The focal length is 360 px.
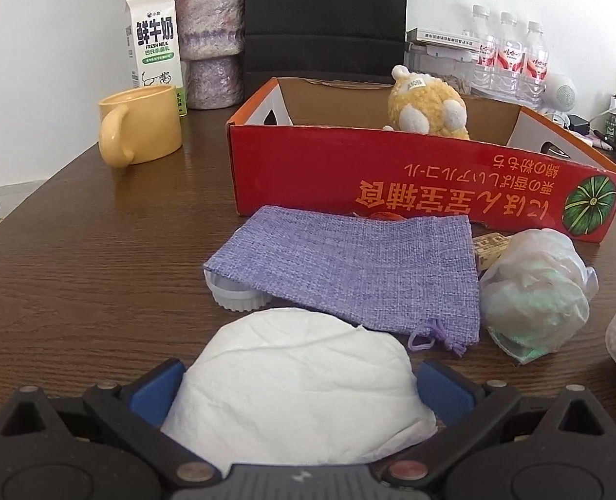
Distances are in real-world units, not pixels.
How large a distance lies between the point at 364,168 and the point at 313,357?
13.8 cm

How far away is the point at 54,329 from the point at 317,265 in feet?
0.52

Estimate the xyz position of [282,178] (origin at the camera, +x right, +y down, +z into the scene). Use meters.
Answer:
(-0.017, -0.048, 0.243)

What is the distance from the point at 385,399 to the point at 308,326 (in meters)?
0.05

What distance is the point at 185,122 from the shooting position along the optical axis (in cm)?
51.1

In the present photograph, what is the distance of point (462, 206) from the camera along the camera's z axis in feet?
0.81

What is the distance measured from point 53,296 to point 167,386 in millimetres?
140

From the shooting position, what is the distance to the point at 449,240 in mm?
200

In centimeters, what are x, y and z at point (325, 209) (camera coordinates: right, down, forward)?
(1.2, -2.8, 25.6)

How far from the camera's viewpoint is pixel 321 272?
0.19 m

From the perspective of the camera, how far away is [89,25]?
1.827ft

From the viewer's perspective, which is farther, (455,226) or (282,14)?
(282,14)

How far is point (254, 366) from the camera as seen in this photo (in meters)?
0.14

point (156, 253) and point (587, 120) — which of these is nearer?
point (156, 253)

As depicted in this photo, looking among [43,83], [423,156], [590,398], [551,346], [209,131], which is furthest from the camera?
[43,83]

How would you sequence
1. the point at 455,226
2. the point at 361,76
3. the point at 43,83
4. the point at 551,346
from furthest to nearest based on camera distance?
the point at 43,83 → the point at 361,76 → the point at 455,226 → the point at 551,346

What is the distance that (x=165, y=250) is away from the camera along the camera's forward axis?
0.23 meters

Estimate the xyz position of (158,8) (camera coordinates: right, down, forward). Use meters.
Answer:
(-0.223, -0.375, 0.431)

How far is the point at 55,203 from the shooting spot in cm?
30.2

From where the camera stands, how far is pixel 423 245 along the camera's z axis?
205 millimetres

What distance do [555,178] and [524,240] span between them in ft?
0.38

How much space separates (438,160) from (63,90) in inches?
32.34

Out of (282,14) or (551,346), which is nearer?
(551,346)
